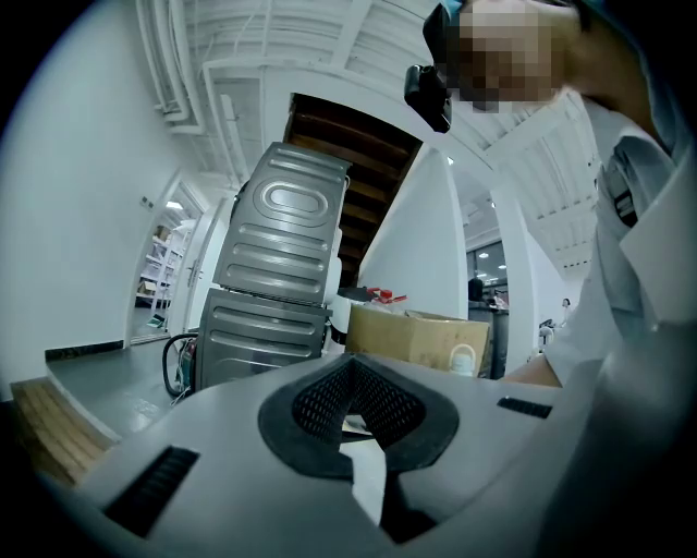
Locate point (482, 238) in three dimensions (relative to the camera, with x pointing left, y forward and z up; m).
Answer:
(-5.015, 5.156, 1.443)

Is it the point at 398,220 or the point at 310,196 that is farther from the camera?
the point at 398,220

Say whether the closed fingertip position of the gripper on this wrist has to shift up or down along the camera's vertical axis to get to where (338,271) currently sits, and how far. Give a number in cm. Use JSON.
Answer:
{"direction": "up", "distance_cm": 7.5}

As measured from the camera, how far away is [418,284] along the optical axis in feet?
4.353

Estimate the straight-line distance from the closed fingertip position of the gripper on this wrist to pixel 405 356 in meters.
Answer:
0.480

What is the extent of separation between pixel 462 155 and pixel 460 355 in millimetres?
1759

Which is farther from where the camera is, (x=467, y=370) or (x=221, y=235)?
(x=221, y=235)

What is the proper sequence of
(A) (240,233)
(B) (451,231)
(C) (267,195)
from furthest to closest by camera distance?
(B) (451,231) > (C) (267,195) > (A) (240,233)

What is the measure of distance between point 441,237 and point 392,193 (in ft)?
2.898

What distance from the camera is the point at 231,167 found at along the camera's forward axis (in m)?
1.544

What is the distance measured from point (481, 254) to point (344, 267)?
723.0 centimetres

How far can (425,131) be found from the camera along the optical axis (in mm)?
1074

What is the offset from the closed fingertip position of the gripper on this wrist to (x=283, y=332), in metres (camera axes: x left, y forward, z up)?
(0.274, 0.501, -0.174)

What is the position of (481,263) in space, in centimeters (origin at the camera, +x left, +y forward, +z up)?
(-592.0, 624.6, 58.6)

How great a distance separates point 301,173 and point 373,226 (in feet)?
4.570

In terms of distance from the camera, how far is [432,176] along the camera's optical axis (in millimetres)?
1348

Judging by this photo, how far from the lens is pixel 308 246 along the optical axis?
2.327 ft

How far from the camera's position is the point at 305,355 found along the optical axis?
62.4 cm

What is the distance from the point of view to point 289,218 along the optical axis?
69.7cm

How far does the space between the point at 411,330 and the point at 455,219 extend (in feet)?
3.285

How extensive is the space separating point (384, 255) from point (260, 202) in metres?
1.611

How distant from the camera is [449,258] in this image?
1.062 metres

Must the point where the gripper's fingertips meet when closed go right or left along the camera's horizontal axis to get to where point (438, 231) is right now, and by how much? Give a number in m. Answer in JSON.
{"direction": "right", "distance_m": 0.699}

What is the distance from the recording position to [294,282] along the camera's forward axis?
66.2cm

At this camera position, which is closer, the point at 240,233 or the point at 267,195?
the point at 240,233

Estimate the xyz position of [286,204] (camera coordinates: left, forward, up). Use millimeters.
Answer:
(296, 704, 336)

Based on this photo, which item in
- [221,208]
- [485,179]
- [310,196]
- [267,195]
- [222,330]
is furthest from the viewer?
[221,208]
